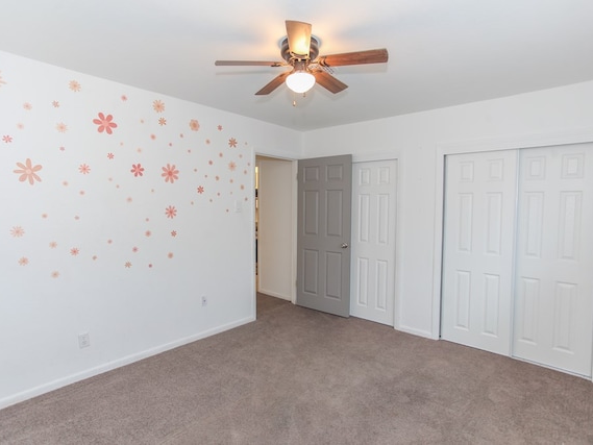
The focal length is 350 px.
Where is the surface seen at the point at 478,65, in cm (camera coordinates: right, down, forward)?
(127, -110, 247)

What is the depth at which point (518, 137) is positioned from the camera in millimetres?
3111

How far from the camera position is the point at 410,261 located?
3.78 meters

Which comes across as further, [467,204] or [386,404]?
[467,204]

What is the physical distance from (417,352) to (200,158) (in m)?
2.81

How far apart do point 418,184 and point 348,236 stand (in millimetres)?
983

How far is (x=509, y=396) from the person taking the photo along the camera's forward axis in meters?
2.58

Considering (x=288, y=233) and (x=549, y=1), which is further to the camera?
(x=288, y=233)

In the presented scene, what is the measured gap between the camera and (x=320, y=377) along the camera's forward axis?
279 cm

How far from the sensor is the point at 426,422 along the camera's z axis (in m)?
2.26

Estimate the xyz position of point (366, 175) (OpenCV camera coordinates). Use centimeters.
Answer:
(82, -56, 413)

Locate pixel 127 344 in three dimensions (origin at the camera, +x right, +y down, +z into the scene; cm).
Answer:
(-146, 106, 293)

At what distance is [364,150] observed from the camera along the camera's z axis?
160 inches

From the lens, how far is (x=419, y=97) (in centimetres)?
315

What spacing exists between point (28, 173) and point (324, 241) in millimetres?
3060

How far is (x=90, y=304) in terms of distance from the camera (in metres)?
2.67

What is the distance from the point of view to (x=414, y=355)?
3230 millimetres

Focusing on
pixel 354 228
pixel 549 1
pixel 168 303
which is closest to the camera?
pixel 549 1

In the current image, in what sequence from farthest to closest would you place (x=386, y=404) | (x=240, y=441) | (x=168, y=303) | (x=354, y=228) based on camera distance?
1. (x=354, y=228)
2. (x=168, y=303)
3. (x=386, y=404)
4. (x=240, y=441)

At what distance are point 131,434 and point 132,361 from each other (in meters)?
0.98

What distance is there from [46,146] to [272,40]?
178 cm

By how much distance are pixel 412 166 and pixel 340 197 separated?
890 millimetres

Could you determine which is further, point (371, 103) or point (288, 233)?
point (288, 233)
